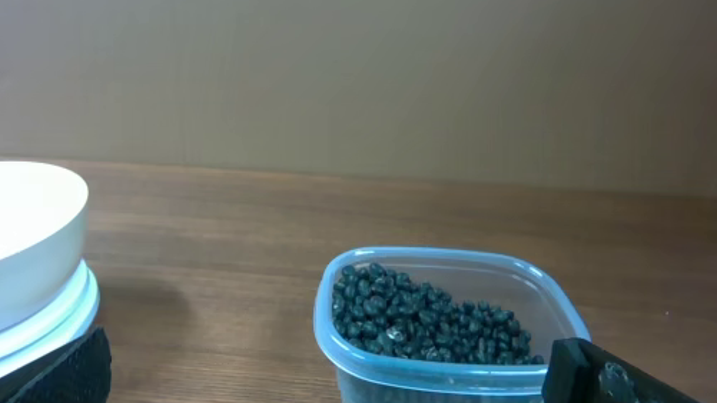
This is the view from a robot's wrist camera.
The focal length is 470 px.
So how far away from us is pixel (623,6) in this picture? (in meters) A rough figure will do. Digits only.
0.55
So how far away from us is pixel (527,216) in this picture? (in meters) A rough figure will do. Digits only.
0.57
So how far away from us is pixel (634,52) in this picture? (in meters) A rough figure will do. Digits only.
0.57
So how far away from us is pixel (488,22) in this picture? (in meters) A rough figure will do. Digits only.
0.55
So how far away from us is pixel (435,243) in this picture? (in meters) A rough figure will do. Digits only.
0.50
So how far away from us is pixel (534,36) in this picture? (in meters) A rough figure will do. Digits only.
0.56
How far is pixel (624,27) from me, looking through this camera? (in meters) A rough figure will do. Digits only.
0.56
